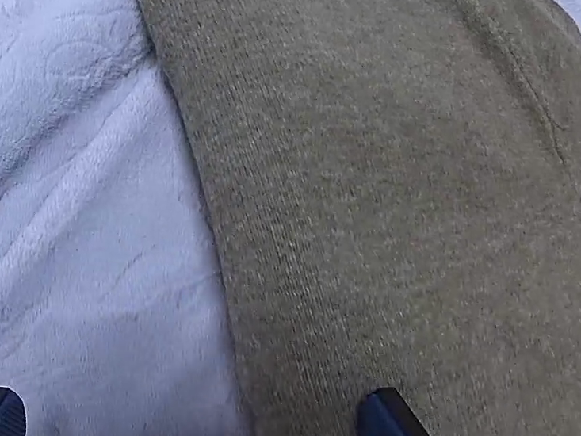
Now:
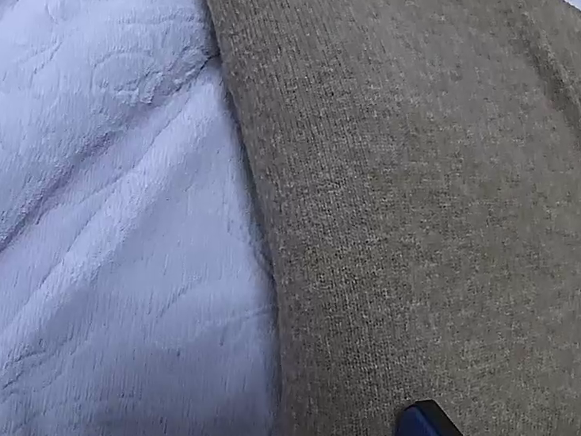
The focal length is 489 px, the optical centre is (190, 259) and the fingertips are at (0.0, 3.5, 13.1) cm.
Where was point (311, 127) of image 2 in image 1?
[230, 85]
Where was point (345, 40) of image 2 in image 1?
[258, 9]
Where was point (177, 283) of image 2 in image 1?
[132, 250]
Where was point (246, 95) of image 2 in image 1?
[176, 71]
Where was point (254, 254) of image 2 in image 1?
[203, 220]
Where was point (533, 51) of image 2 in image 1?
[460, 6]
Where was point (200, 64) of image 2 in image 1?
[147, 50]
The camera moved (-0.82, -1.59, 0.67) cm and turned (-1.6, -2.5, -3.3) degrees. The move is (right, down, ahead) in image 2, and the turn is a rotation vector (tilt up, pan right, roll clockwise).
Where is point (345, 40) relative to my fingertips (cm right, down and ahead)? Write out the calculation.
In image 1: (258, 9)
Lens distortion: too large to triangulate
Depth ≈ 14.6 cm
Right of the camera ≈ 5.2 cm
Down from the camera ≈ -7.3 cm
Offset = (right, down, depth) - fingertips = (5.2, -7.3, 14.6) - (0.0, 3.5, 13.1) = (5.2, -10.8, 1.5) cm
Is that point where the fingertips would close? no
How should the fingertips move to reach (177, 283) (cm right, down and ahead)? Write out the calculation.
In image 1: (132, 250)
Lens distortion: small
Without the rotation = (132, 250) rotated by (1.6, 2.5, 3.3) degrees = (154, 234)
Shift in y = 234 - 283 = -49 px
Pixels from centre = 234 - 259 = -25 px
Depth = (focal length × move down - pixels from centre × move ahead) / shift = (489 × (-1.59) - (-25) × 0.67) / (-49) = (-777.51 - (-16.75)) / (-49) = -760.76 / (-49) = 15.5 cm
Right of the camera = (x - centre x) × depth / focal length = (177 - 190) × 15.5 / 489 = -0.4 cm
Down from the camera = (y - centre y) × depth / focal length = (283 - 259) × 15.5 / 489 = 0.8 cm
Offset = (right, down, depth) - fingertips = (-0.4, 0.8, 15.5) - (0.0, 3.5, 13.1) = (-0.4, -2.7, 2.4) cm
Is that point where the fingertips would close? no
